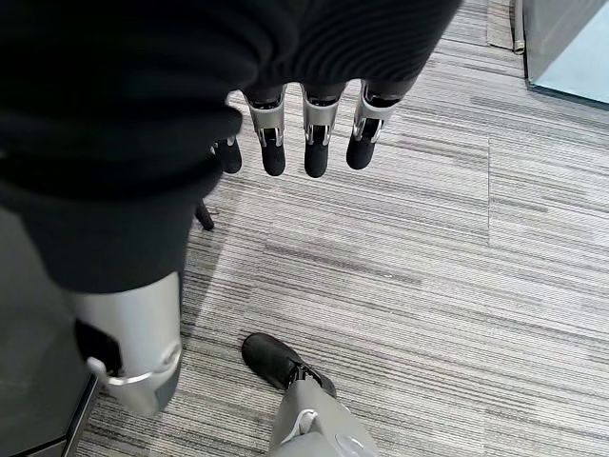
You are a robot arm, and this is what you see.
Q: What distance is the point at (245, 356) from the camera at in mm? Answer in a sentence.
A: The depth is 547 mm.
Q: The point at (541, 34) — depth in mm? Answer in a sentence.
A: It's roughly 757 mm from the lens.
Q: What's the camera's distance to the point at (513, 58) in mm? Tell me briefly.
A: Roughly 835 mm.
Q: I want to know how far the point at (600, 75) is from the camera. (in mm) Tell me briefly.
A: Depth: 691 mm.
